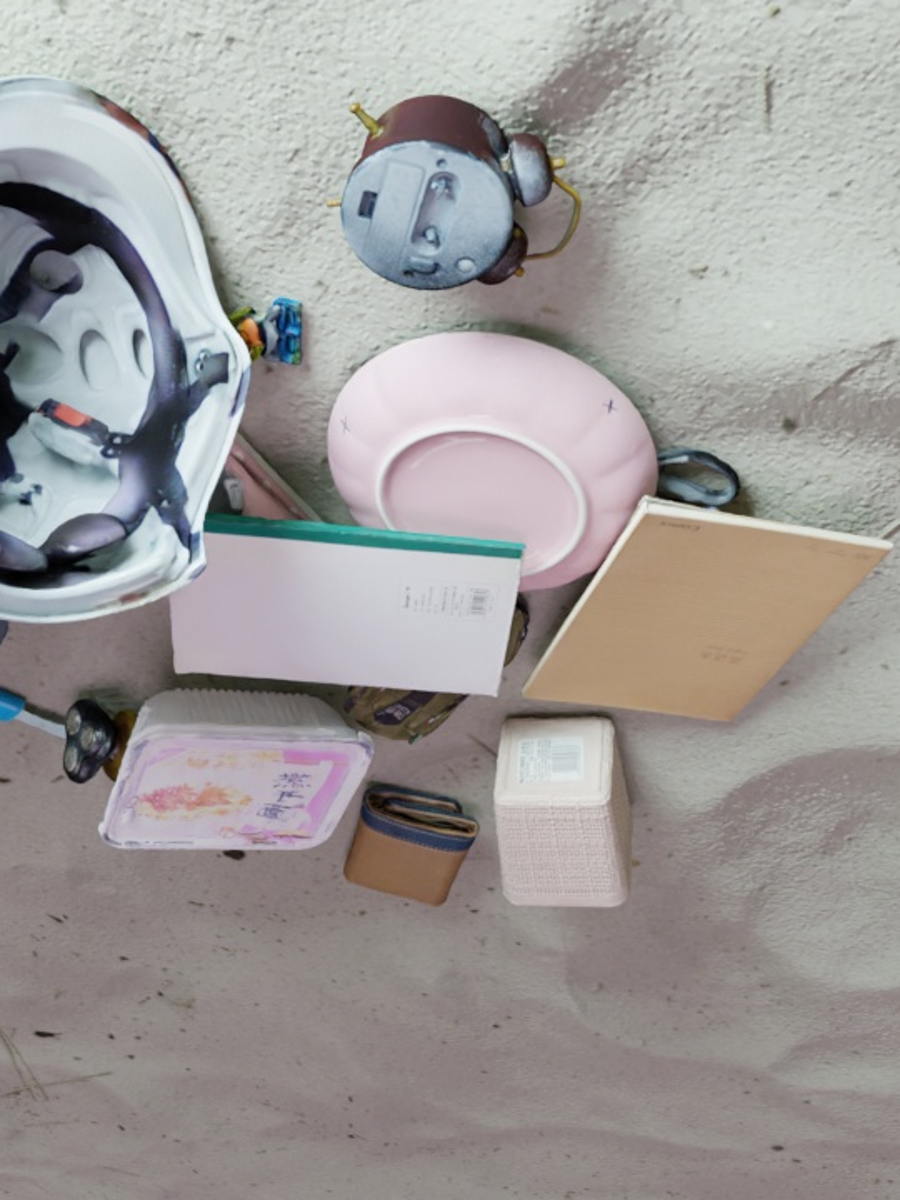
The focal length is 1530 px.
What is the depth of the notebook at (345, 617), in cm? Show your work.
Endpoints: (170, 596), (511, 626)
True size ≈ 20.8 cm
Size in pixels = √((511 − 170)² + (626 − 596)²) = 342 px
Depth = focal length × true size ÷ size in pixels = 1530 × 20.8 ÷ 342 = 93.1 cm
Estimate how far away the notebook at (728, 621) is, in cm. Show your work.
Endpoints: (525, 696), (889, 542)
True size ≈ 24.0 cm
Size in pixels = √((889 − 525)² + (696 − 542)²) = 395 px
Depth = focal length × true size ÷ size in pixels = 1530 × 24.0 ÷ 395 = 93.0 cm
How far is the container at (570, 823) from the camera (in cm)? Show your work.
Endpoints: (562, 716), (562, 907)
True size ≈ 13.4 cm
Size in pixels = 907 − 716 = 191 px
Depth = focal length × true size ÷ size in pixels = 1530 × 13.4 ÷ 191 = 107.3 cm
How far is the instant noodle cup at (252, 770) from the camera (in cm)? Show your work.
Endpoints: (118, 768), (366, 775)
True size ≈ 17.3 cm
Size in pixels = √((366 − 118)² + (775 − 768)²) = 248 px
Depth = focal length × true size ÷ size in pixels = 1530 × 17.3 ÷ 248 = 106.7 cm
